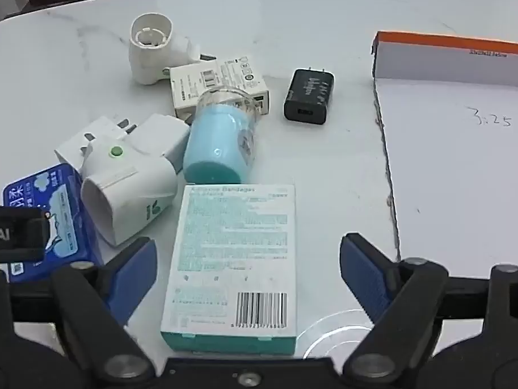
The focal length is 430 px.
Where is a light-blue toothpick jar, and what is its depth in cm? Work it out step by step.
Location: (222, 140)
Edges: (189, 132), (254, 139)
Size in pixels = √((254 - 189)² + (139 - 132)²) = 65 px
Physical size ≈ 4.5 cm
Depth = focal length · physical size / size in pixels = 430 · 4.5 / 65 = 29.8 cm
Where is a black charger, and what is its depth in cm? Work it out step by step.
Location: (309, 95)
Edges: (287, 91), (329, 100)
Size in pixels = √((329 - 287)² + (100 - 91)²) = 43 px
Physical size ≈ 3.4 cm
Depth = focal length · physical size / size in pixels = 430 · 3.4 / 43 = 34.0 cm
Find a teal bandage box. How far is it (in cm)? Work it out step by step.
Location: (232, 263)
Edges: (170, 267), (296, 270)
Size in pixels = √((296 - 170)² + (270 - 267)²) = 126 px
Physical size ≈ 6.8 cm
Depth = focal length · physical size / size in pixels = 430 · 6.8 / 126 = 23.2 cm
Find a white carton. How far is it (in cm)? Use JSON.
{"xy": [219, 80], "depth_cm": 35.0}
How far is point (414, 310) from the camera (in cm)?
7.2
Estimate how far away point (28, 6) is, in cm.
216.8
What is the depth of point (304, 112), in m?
0.336
